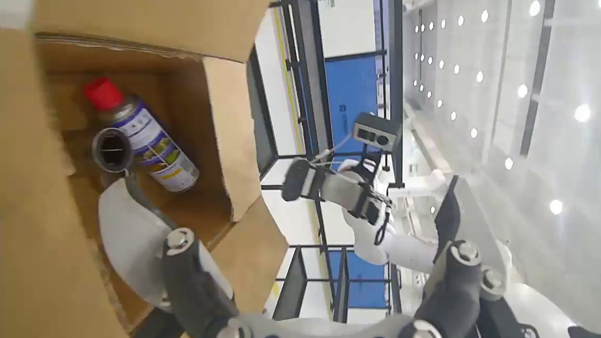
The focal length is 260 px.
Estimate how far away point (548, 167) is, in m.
4.632
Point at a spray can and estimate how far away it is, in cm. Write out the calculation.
Location: (154, 150)
Edges: (96, 79), (186, 189)
Apparent size = √((186 − 96)² + (189 − 79)²) = 142 px
Physical size ≈ 19.8 cm
Distance = focal length × physical size ÷ apparent size = 260 × 19.8 ÷ 142 = 36.3 cm
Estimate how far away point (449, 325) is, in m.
0.063
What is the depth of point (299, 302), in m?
1.767
